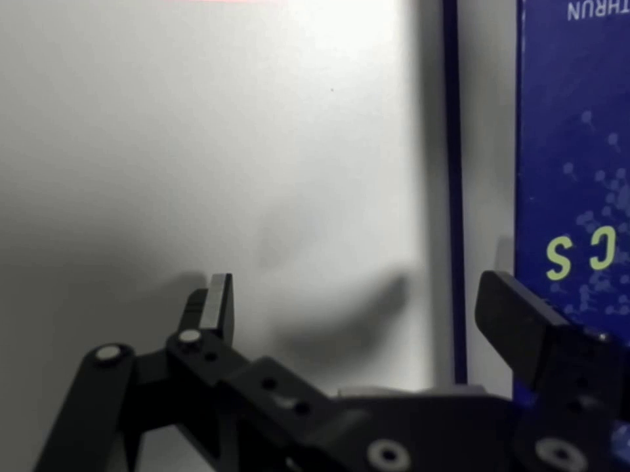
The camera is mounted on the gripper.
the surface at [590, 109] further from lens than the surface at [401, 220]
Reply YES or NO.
NO.
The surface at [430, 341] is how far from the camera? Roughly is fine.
Approx. 20 centimeters.
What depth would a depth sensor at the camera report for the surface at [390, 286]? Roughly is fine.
Approx. 19 centimeters.
